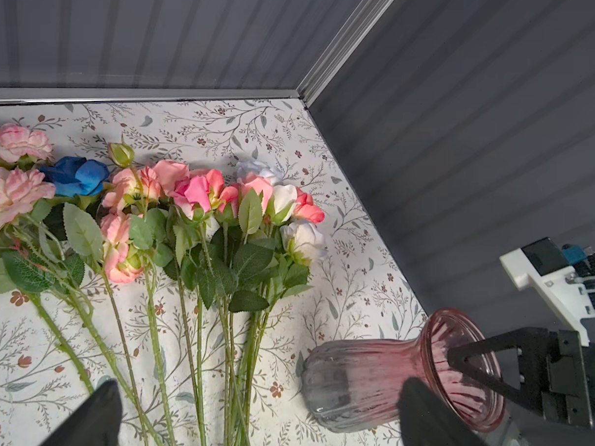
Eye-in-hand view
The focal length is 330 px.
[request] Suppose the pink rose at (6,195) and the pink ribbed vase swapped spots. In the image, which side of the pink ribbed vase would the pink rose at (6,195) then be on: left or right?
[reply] right
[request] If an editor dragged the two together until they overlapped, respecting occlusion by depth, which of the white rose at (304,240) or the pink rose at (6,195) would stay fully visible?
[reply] the pink rose
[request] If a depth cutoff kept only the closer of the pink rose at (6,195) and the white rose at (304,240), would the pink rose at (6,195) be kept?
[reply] yes
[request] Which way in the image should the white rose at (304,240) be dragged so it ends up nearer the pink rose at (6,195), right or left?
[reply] left
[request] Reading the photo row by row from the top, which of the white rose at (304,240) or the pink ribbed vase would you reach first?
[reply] the white rose
